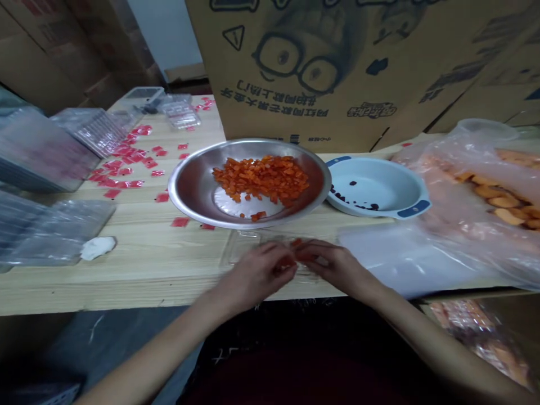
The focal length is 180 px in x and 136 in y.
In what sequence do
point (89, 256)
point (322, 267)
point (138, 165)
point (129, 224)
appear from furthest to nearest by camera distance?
point (138, 165) > point (129, 224) > point (89, 256) > point (322, 267)

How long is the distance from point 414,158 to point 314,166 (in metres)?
0.247

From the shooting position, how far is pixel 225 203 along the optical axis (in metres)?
0.476

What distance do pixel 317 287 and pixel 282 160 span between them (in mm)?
410

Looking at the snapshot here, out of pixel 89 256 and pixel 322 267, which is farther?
pixel 89 256

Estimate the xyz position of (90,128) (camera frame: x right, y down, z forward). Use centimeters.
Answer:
(-58.9, -32.2, 55.9)

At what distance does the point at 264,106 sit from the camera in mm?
449

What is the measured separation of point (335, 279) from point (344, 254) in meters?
0.052

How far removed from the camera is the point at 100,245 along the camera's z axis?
1.246ft

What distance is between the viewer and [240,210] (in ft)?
1.520

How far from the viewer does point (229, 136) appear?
0.534 meters

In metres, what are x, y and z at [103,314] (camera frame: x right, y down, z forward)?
(-0.857, 0.761, 0.864)

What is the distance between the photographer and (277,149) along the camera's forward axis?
0.511 m

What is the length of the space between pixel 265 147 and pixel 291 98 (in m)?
0.157

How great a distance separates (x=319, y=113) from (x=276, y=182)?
25.9cm

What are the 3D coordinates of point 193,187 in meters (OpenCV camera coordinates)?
(-0.181, -0.048, 0.413)

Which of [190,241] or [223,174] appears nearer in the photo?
[190,241]

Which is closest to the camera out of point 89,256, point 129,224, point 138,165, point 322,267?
point 322,267

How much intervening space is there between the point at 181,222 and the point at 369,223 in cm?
46.5

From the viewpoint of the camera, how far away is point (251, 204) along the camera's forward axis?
47.8cm

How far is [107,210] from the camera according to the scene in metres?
0.442

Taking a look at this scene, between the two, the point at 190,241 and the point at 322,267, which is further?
the point at 190,241

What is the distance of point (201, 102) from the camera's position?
2.896 ft
